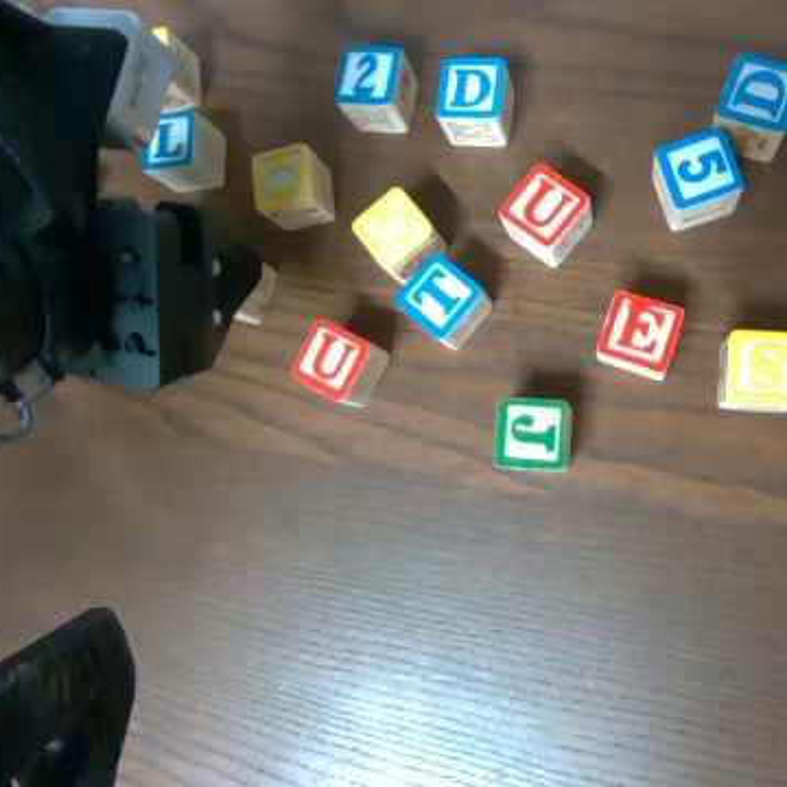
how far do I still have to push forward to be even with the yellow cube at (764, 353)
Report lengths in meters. 0.197 m
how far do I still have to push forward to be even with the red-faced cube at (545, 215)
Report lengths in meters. 0.246 m
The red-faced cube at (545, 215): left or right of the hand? right
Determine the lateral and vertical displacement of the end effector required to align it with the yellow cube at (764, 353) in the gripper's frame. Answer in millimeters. right: 119 mm, down: 34 mm
